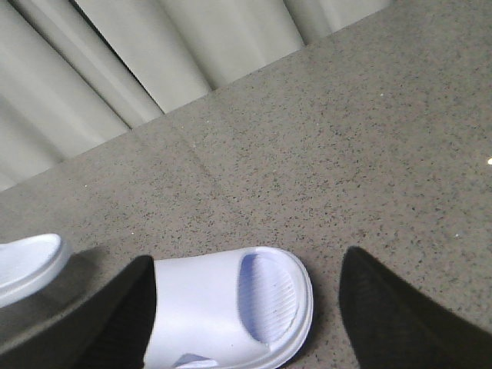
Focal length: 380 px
how far is the slipper at (234, 310) off the gripper line vertically in the hand cam
Answer in centimetres. A rough figure will do. Down 10 centimetres.
Would the slipper at (234, 310) remain out ahead of the end effector after it moves 8 centimetres forward? Answer yes or no. Yes.
